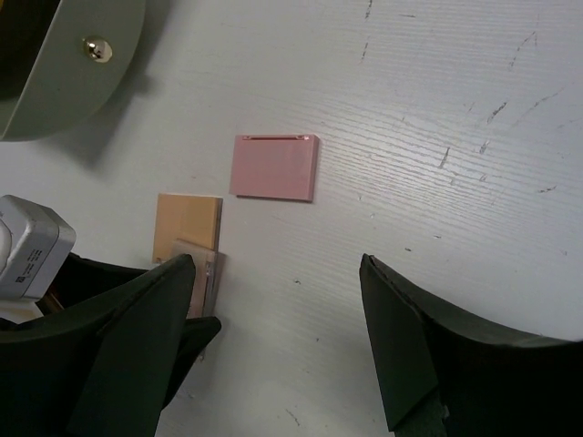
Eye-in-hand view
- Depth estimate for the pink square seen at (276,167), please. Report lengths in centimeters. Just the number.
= 29.1
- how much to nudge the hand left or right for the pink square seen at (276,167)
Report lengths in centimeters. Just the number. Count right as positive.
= -0.7
